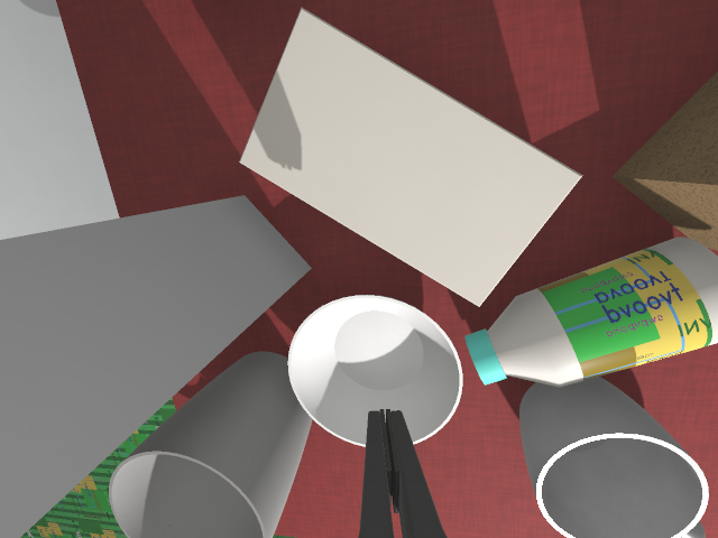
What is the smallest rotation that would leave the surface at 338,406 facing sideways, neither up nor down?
36 degrees
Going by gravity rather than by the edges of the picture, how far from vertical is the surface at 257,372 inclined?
6 degrees
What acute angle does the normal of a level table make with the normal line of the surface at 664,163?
90 degrees
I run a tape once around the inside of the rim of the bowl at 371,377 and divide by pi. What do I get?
0.104 m
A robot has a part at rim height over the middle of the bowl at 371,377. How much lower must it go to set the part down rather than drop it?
0.030 m
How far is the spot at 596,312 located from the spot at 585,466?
0.133 m
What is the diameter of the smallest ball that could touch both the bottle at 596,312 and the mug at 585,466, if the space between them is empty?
0.012 m
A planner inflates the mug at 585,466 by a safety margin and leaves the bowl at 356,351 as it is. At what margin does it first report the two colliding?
0.044 m
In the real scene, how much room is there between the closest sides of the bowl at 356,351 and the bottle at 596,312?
0.007 m
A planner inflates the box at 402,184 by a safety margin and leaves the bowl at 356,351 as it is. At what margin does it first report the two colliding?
0.025 m
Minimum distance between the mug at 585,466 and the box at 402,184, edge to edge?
0.085 m
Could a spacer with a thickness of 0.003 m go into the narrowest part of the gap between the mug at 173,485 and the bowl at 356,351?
yes
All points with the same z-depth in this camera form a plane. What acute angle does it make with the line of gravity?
70 degrees
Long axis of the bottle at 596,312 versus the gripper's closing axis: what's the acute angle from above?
27 degrees
